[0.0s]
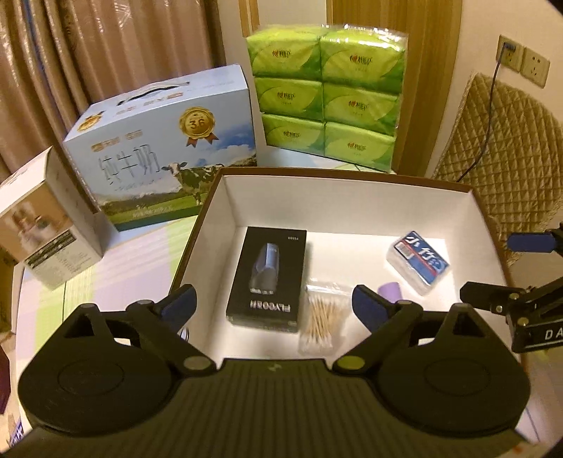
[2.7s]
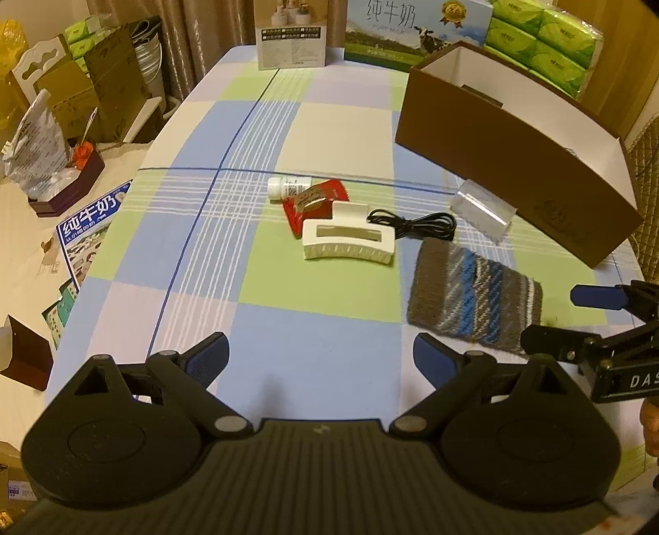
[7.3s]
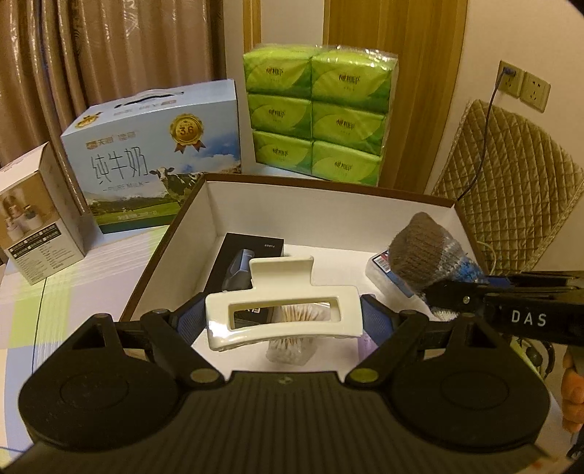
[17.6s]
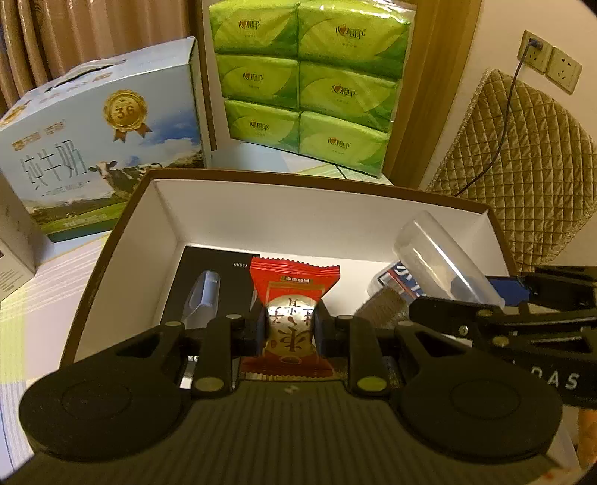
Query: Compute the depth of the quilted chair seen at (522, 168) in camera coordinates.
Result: 484mm
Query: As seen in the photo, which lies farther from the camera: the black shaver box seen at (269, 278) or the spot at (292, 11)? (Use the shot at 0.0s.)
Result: the spot at (292, 11)
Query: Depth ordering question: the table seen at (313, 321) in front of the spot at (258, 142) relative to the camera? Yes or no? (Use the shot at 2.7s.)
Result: yes
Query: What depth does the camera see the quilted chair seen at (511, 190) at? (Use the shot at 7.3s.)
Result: 542mm
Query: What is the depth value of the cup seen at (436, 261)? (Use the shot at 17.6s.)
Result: 132mm
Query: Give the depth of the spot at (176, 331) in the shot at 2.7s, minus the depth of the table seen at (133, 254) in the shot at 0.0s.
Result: -134mm
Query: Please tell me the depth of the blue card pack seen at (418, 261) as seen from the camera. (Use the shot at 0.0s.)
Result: 308mm
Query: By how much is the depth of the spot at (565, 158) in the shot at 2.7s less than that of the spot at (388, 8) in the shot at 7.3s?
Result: 165mm
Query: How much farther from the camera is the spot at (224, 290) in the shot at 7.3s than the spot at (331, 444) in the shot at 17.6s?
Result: 254mm
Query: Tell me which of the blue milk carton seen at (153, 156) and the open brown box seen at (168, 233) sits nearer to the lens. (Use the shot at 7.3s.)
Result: the open brown box
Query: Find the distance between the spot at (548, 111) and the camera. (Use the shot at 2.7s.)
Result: 382mm
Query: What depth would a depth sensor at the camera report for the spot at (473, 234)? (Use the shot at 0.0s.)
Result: 269mm
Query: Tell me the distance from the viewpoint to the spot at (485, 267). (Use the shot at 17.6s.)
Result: 227mm
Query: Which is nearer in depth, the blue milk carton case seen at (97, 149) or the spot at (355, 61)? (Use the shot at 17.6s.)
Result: the blue milk carton case seen at (97, 149)
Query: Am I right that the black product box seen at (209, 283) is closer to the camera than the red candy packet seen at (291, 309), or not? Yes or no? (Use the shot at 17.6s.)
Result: no
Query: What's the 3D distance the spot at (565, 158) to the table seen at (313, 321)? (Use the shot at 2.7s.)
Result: 319mm
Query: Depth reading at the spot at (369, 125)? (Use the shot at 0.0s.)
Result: 409mm
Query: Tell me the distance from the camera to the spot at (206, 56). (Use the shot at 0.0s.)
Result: 988mm
